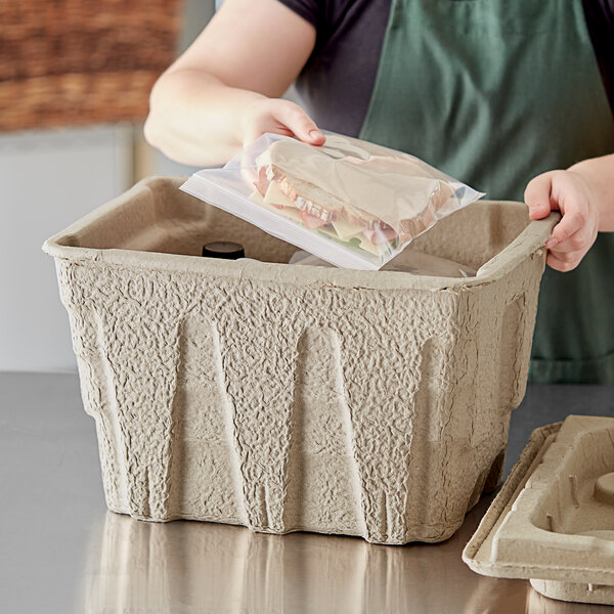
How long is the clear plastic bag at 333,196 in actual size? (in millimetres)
229 mm
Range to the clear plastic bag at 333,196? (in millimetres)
1100 mm
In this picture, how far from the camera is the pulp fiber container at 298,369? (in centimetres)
106.8 cm
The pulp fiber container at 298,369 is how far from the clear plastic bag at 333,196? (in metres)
0.137 m
